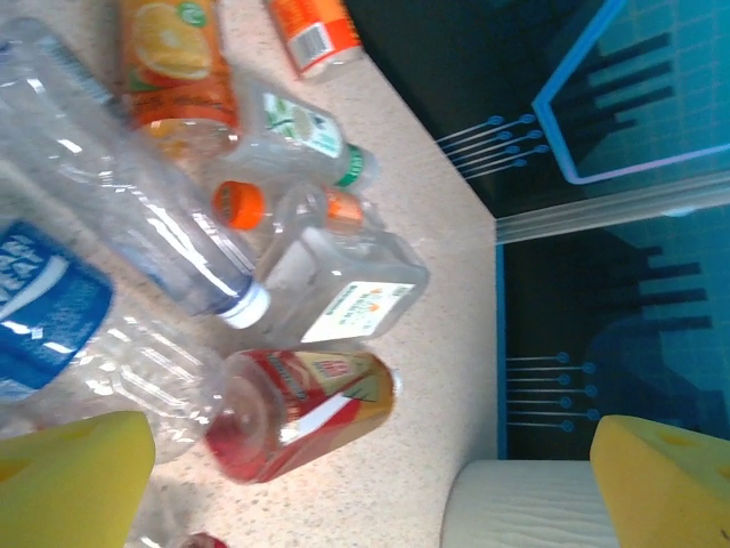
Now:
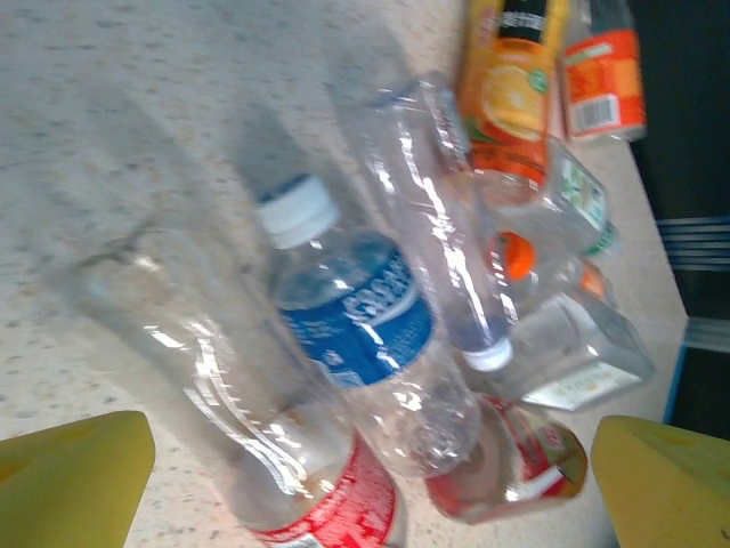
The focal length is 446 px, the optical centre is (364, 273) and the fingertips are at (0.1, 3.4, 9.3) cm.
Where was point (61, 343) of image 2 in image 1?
out of view
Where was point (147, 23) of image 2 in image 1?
out of view
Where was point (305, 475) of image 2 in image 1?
out of view
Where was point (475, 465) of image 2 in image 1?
[253, 423]
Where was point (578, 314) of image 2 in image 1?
[314, 242]
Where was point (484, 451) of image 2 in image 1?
[257, 407]
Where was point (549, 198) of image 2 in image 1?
[257, 135]
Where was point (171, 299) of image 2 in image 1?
out of view
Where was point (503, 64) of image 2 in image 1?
[147, 3]
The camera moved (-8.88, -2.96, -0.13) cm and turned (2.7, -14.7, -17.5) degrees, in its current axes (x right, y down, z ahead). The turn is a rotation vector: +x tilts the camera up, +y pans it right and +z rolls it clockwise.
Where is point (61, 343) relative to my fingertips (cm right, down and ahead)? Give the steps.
Match in image 1: out of view, so can't triangulate
Depth by eye ≈ 16.1 cm
Right of the camera ≈ -11.1 cm
Down from the camera ≈ 2.6 cm
From the fingertips = (right, down, depth) - fingertips = (-11.1, 2.6, 16.1) - (0.1, 3.4, 9.3) = (-11.2, -0.8, 6.8) cm
Between the fingers? no
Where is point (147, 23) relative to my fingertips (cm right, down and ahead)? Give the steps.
Match in image 1: out of view, so can't triangulate
Depth by eye ≈ 17.5 cm
Right of the camera ≈ -8.7 cm
Down from the camera ≈ -9.9 cm
From the fingertips = (right, down, depth) - fingertips = (-8.7, -9.9, 17.5) - (0.1, 3.4, 9.3) = (-8.8, -13.3, 8.2) cm
Between the fingers? no
